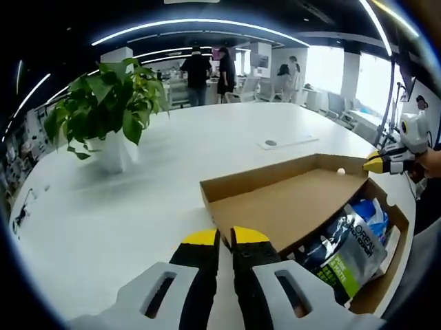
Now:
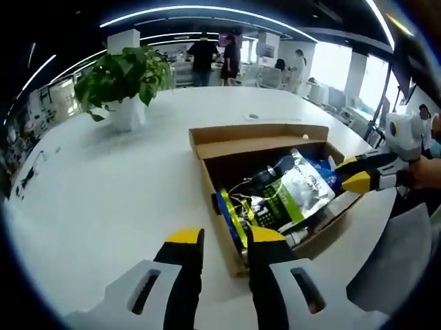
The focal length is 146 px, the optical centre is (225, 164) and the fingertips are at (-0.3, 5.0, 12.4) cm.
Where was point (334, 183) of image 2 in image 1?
[384, 236]
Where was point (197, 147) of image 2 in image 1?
[212, 205]
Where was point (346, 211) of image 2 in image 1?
[392, 262]
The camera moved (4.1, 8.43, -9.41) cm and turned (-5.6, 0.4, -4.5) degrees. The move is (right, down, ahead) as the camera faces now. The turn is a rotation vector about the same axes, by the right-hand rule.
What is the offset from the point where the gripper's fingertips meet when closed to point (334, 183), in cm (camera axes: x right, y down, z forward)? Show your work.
Match in image 1: (384, 236)
Lens distortion: too large to triangulate
Depth by eye ≈ 20.0 cm
Right of the camera ≈ 18.9 cm
Down from the camera ≈ 3.3 cm
From the fingertips = (right, down, depth) − fingertips = (18.9, 3.3, 20.0) − (-0.3, 5.0, 12.4) = (19.2, -1.7, 7.6) cm
Would the fingertips close on that exact spot? no
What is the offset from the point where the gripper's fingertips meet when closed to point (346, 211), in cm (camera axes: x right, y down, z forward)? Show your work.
Match in image 1: (392, 262)
Lens distortion: too large to triangulate
Depth by eye ≈ 17.0 cm
Right of the camera ≈ 19.9 cm
Down from the camera ≈ 7.9 cm
From the fingertips = (right, down, depth) − fingertips = (19.9, 7.9, 17.0) − (-0.3, 5.0, 12.4) = (20.2, 2.9, 4.6) cm
Would the fingertips close on that exact spot? no
